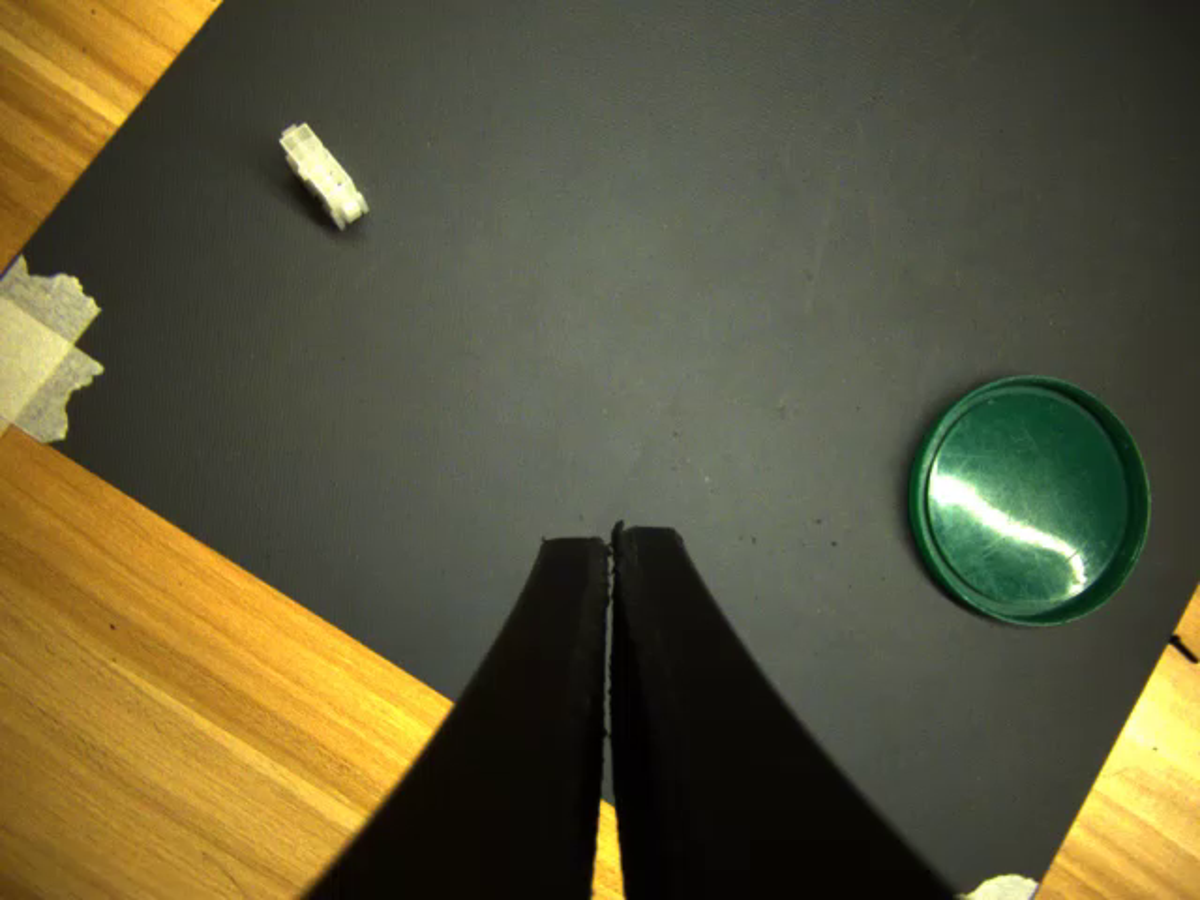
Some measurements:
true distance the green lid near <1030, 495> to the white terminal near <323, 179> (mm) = 248
